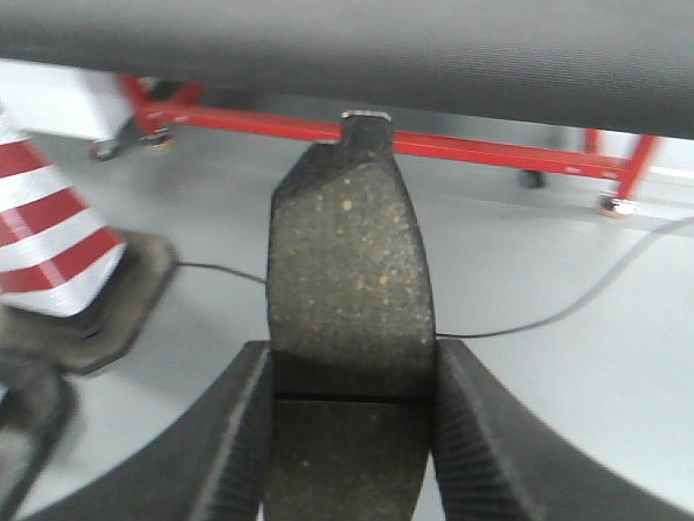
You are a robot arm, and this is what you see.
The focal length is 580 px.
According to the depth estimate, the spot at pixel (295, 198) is 11cm from the camera.
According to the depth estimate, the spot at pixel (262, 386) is 10cm from the camera.
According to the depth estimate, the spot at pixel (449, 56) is 62cm from the camera.
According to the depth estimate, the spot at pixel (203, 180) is 155cm from the camera.
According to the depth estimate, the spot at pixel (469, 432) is 9cm from the camera.
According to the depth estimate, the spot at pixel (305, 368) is 11cm from the camera.
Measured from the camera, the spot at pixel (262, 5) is 66cm away.
